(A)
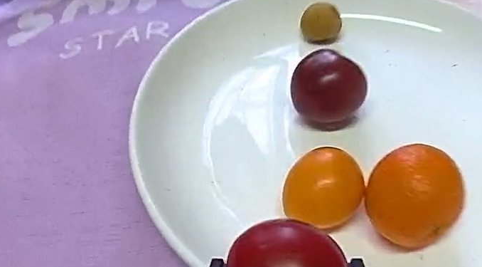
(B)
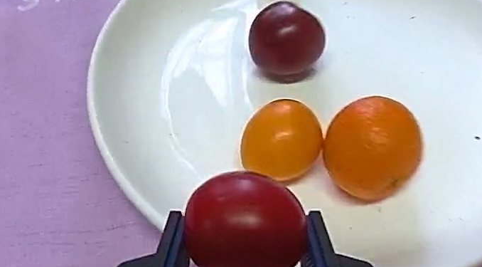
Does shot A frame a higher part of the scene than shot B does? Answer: yes
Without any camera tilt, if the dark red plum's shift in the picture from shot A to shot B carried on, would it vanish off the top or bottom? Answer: top
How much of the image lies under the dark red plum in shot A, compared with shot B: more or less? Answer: less
